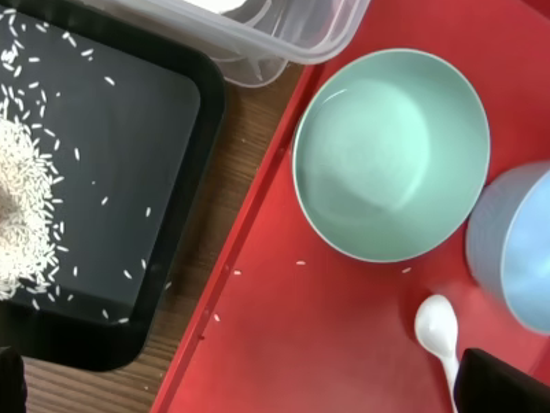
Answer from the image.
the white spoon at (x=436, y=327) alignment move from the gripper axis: right: 13.9 cm / down: 14.1 cm
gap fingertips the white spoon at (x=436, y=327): 26.8 cm
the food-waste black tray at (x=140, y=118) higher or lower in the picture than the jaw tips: higher
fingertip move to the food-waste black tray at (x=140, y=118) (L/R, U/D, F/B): left: 6.1 cm / up: 0.6 cm / forward: 19.2 cm
